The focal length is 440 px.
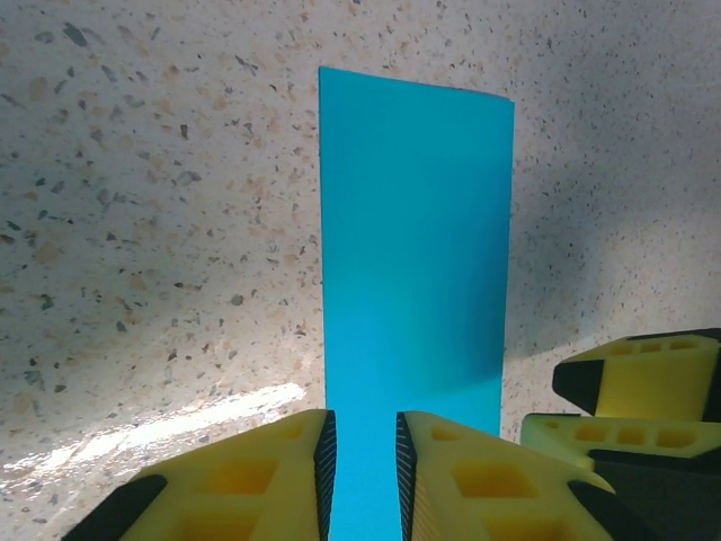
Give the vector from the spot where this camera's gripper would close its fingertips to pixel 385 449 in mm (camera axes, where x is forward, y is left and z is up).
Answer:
(79, -9, -36)

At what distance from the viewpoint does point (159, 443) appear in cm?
12.1

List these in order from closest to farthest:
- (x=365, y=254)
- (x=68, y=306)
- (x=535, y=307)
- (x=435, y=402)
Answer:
(x=68, y=306) < (x=365, y=254) < (x=435, y=402) < (x=535, y=307)

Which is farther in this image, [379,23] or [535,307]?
[535,307]

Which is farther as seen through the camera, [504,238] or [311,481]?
[504,238]

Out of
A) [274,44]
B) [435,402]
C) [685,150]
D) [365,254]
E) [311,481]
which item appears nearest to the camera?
[311,481]

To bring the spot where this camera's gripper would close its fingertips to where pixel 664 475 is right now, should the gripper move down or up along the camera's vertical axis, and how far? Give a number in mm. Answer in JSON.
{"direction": "down", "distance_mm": 22}

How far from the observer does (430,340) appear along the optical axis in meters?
0.179

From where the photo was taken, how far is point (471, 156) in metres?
0.180

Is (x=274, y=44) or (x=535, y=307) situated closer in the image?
(x=274, y=44)

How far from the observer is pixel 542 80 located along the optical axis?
0.202m

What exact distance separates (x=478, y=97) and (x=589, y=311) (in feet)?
0.494

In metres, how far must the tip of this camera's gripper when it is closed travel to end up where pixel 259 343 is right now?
0.054

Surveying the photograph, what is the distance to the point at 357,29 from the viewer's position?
141mm

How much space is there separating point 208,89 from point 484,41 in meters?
0.117

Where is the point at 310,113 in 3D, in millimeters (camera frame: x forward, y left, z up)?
(135, 15, 48)

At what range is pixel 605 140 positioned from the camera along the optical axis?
0.243 m

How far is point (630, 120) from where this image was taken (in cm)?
25.6

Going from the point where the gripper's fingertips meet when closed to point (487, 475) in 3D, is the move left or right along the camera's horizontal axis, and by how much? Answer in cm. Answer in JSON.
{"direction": "right", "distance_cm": 1.9}

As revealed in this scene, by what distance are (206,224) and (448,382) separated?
0.401ft

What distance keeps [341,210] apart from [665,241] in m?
0.276

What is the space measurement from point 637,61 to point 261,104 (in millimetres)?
240

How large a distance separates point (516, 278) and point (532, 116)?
7.5 centimetres

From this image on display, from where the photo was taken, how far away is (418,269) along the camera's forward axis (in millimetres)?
170

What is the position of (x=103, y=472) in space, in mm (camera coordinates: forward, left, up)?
(113, 67, -53)

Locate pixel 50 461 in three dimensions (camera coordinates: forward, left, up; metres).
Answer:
(0.106, 0.076, -0.047)

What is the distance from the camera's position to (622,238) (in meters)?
0.269
